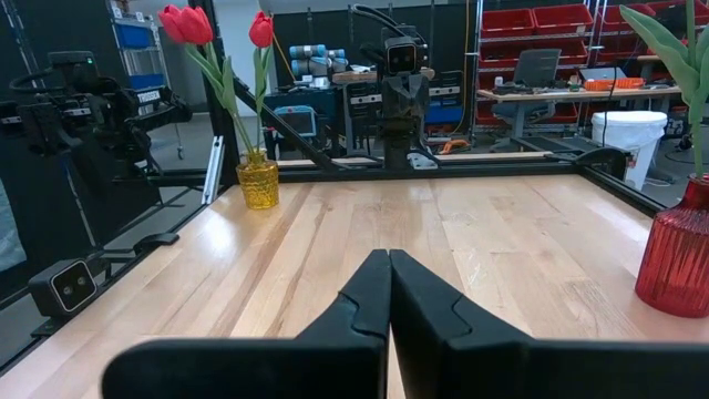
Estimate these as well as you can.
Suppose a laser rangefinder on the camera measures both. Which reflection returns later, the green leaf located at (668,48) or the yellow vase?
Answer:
the yellow vase
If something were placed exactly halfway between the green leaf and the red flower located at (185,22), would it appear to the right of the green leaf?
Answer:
no
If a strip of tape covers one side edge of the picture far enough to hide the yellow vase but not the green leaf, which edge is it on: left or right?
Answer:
left
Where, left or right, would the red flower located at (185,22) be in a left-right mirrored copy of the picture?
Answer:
right
